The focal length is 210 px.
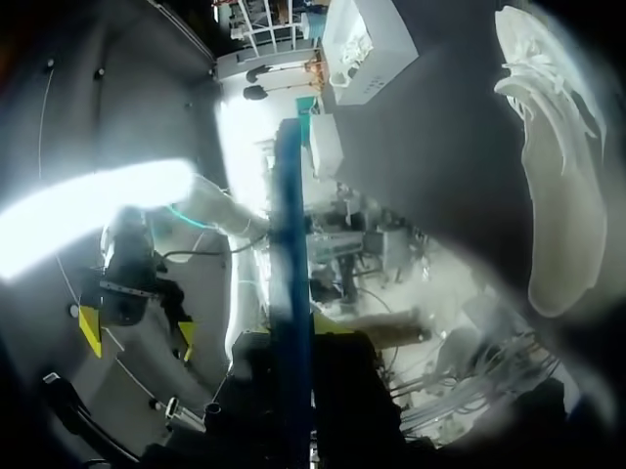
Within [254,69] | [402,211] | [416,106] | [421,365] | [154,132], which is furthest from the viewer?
[254,69]

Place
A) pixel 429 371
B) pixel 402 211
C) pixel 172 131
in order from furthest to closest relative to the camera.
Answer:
pixel 172 131, pixel 429 371, pixel 402 211

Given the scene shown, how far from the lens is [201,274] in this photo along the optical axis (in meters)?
3.48

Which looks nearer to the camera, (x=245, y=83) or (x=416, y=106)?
(x=416, y=106)

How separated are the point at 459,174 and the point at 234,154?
4.60m

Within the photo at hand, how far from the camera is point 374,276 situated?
3.25 m

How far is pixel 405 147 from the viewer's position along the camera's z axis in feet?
1.41

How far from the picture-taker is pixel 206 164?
408.0 cm

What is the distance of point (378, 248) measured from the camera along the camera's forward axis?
1.96 meters

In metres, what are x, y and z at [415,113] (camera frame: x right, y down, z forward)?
(0.234, -0.264, 0.339)

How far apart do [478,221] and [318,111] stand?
1.44 m

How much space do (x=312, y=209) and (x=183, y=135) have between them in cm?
308.7

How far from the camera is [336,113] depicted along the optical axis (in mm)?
997

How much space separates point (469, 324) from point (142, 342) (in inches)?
126.65

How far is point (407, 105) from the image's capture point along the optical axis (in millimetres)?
354

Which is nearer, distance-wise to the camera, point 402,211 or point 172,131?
point 402,211

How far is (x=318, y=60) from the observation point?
11.784ft

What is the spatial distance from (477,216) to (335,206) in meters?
3.45

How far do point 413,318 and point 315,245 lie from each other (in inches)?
56.34

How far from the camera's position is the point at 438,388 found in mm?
1224

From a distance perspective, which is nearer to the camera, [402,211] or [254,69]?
[402,211]

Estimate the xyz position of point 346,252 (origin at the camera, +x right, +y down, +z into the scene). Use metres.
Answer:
(0.459, 0.175, 2.300)

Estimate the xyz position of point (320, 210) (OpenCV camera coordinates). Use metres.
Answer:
(0.289, -0.537, 4.157)
